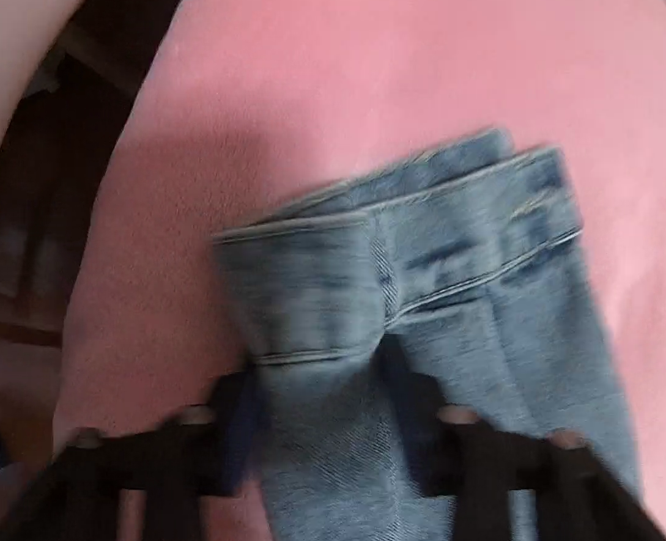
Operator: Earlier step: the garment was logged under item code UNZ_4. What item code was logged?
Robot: Item code UNZ_4
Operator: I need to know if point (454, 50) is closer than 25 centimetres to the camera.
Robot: yes
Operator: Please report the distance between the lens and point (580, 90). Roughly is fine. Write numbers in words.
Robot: fifteen centimetres
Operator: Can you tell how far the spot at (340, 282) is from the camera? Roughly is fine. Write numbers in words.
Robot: twelve centimetres
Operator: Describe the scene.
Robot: A blue denim garment with stitched bands lies on a soft pink surface. Dark gripper fingers reach in from the bottom of the view, and a dark area shows at the left. The image is somewhat blurred.
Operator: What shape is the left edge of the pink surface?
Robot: It is a gently curved edge.
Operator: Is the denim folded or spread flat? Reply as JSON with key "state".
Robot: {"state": "folded"}
